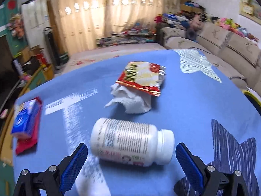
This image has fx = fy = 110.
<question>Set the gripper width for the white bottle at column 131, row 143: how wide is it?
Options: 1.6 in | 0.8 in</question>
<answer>1.6 in</answer>
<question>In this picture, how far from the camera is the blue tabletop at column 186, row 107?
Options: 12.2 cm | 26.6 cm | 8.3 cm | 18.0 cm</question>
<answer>18.0 cm</answer>
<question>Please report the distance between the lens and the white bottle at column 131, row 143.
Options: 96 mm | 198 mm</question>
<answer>96 mm</answer>
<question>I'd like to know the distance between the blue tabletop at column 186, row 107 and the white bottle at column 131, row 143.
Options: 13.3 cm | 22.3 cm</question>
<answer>13.3 cm</answer>
